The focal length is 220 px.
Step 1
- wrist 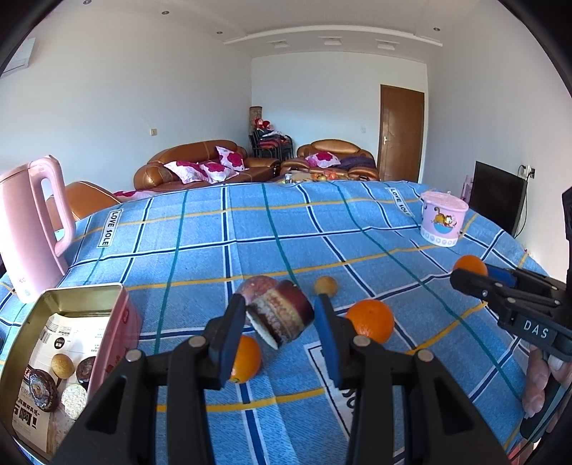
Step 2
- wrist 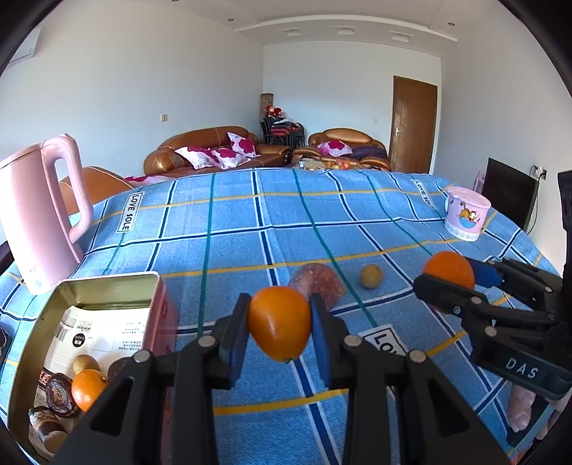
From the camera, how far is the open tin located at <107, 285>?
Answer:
around 6.7 in
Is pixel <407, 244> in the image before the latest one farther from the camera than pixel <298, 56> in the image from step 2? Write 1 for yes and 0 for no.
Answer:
0
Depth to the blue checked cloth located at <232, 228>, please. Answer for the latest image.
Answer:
around 12.4 in
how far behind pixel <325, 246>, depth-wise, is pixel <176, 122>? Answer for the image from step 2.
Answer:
around 78.3 in
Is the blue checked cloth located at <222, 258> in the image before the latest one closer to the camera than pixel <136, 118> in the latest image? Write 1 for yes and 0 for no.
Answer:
1
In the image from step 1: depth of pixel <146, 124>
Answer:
around 78.3 in
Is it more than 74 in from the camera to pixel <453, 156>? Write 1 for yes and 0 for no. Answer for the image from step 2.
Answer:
1
